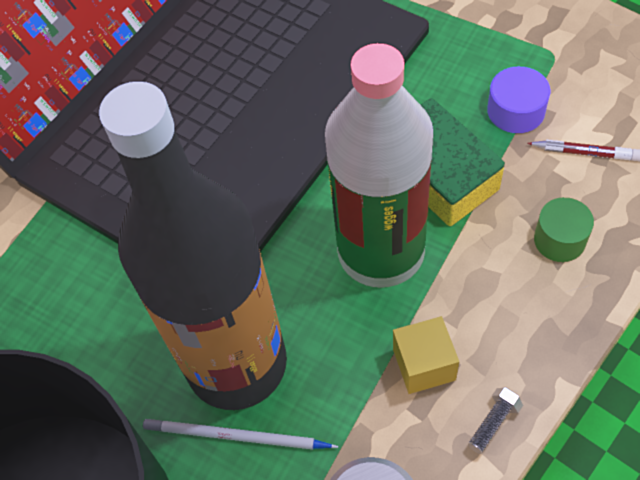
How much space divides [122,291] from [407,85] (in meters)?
0.300

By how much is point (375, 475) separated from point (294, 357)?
19.0 centimetres

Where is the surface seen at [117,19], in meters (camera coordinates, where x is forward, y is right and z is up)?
(0.782, -0.179, 0.195)

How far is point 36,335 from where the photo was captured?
2.219 ft

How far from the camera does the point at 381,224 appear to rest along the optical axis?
1.946ft

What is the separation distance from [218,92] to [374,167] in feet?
0.879

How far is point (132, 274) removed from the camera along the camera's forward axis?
0.479 m

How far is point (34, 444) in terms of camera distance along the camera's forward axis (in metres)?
0.629

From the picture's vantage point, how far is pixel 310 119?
2.443ft

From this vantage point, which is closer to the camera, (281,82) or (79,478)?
(79,478)

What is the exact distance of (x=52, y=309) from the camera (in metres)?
0.686

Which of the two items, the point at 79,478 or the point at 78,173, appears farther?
the point at 78,173

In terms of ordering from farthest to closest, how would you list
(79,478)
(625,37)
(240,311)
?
(625,37), (79,478), (240,311)

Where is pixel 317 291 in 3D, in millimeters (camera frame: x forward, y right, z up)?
(678, -2, -40)

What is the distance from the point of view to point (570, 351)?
0.641 meters

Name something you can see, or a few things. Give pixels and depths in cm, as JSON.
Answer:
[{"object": "cylinder", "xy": [563, 229], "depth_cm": 65.7}, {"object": "bolt", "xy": [495, 418], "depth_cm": 60.7}]

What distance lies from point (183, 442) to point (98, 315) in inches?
4.93

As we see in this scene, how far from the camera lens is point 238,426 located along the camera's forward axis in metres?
0.630
